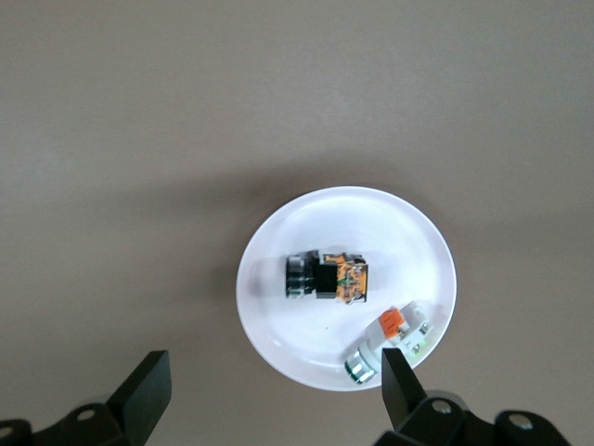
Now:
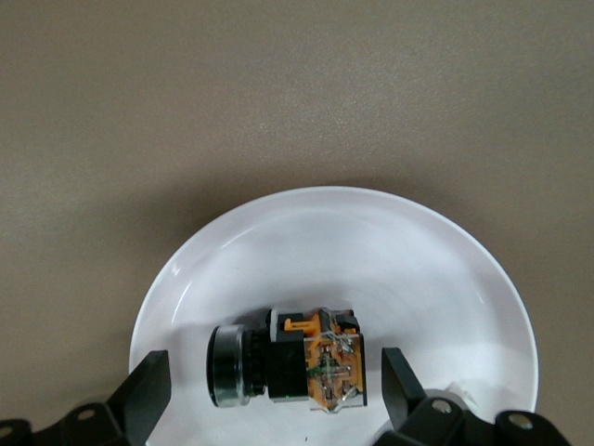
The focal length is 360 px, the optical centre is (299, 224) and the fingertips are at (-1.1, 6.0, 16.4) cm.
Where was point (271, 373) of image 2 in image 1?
[319, 280]
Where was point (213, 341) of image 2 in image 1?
[288, 263]
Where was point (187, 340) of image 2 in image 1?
[267, 265]
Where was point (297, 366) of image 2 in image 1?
[332, 278]
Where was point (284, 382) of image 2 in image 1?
[325, 286]
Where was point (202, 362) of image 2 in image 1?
[278, 275]
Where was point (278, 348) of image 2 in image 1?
[323, 268]
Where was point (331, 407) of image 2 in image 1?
[347, 302]
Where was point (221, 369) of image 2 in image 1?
[292, 278]
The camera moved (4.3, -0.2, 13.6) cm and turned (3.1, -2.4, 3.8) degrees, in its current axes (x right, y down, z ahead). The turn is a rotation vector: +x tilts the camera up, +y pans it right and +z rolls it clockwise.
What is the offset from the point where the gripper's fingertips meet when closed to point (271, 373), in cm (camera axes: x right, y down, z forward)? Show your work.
Match in image 1: (319, 280)
Lens distortion: small
With the camera's turn undone = (319, 280) rotated by (-3.1, 2.4, -3.8) degrees = (339, 298)
Parallax in y = 298 − 373 = -75 px
Pixels from centre = 298 − 224 = 74 px
Depth = (focal length × move down − pixels from centre × move ahead) / parallax = (360 × (-0.2) − 74 × 13.6) / (-75) = (-72 − 1006.4) / (-75) = -1078.4 / (-75) = 14.4 cm
Right of the camera = (x − centre x) × depth / focal length = (271 − 299) × 14.4 / 360 = -1.1 cm
Down from the camera = (y − centre y) × depth / focal length = (373 − 224) × 14.4 / 360 = 6.0 cm
Offset = (right, down, depth) − fingertips = (-1.1, 6.0, 14.4) − (-1.1, 6.0, 16.4) = (0.0, 0.0, -2.0) cm
Between the fingers? yes
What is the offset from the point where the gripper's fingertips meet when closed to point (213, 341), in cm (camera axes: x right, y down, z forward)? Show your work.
Match in image 1: (288, 263)
Lens distortion: small
With the camera's turn undone = (288, 263) rotated by (-3.1, 2.4, -3.8) degrees = (306, 283)
Parallax in x = 306 − 213 = 93 px
Pixels from centre = 306 − 299 = 7 px
Depth = (focal length × move right − pixels from centre × move ahead) / parallax = (360 × 4.3 − 7 × 13.6) / 93 = (1548 − 95.2) / 93 = 1452.8 / 93 = 15.6 cm
Right of the camera = (x − centre x) × depth / focal length = (213 − 299) × 15.6 / 360 = -3.7 cm
Down from the camera = (y − centre y) × depth / focal length = (341 − 224) × 15.6 / 360 = 5.1 cm
Offset = (right, down, depth) − fingertips = (-3.7, 5.1, 15.6) − (-1.1, 6.0, 16.4) = (-2.6, -0.9, -0.8) cm
Between the fingers? maybe
